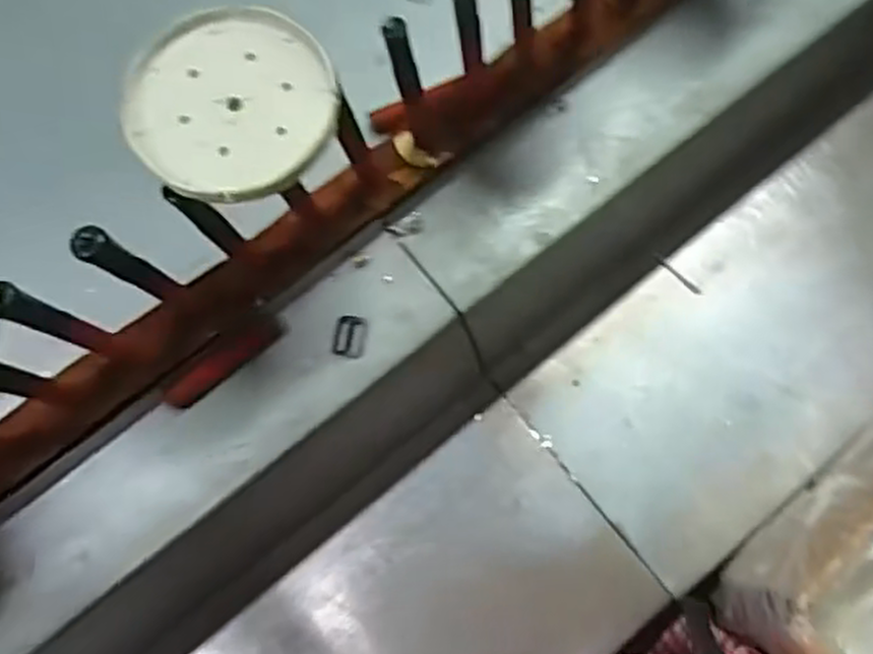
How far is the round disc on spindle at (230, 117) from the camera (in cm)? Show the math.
Endpoints: (120, 105), (340, 105)
Physical size: about 12.0 cm
Size in pixels = 340 - 120 = 220 px
Focal length: about 780 px
Distance = focal length * physical size / size in pixels = 780 * 12.0 / 220 = 42.5 cm
